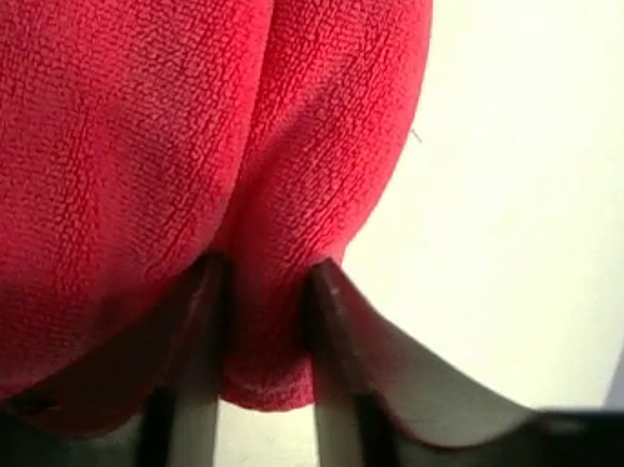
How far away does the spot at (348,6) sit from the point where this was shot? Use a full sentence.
From the look of it, the spot at (348,6) is 5.3 in from the camera.
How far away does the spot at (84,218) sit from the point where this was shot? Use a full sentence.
From the look of it, the spot at (84,218) is 4.8 in from the camera.
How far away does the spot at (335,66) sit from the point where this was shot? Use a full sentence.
From the look of it, the spot at (335,66) is 5.4 in from the camera.
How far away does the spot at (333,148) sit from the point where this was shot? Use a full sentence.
From the look of it, the spot at (333,148) is 5.5 in from the camera.
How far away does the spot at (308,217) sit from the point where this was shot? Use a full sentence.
From the look of it, the spot at (308,217) is 5.5 in from the camera.
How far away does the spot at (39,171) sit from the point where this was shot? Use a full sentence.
From the look of it, the spot at (39,171) is 4.5 in from the camera.
